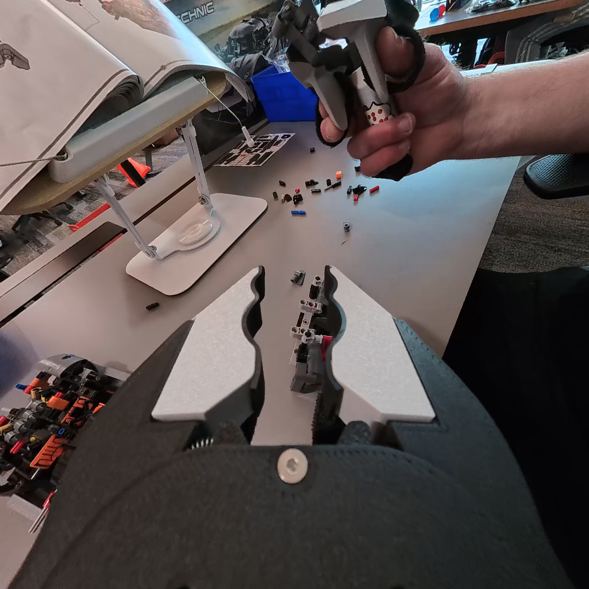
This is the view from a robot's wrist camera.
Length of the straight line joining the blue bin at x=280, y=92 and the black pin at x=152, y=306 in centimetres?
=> 59.1cm.
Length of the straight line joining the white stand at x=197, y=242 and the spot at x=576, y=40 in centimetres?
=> 228.3cm.
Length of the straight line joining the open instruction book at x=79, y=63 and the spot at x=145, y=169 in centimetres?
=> 344.1cm.
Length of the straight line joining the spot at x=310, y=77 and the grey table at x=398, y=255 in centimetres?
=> 18.5cm.
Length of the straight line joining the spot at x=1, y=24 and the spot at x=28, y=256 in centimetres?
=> 339.0cm.
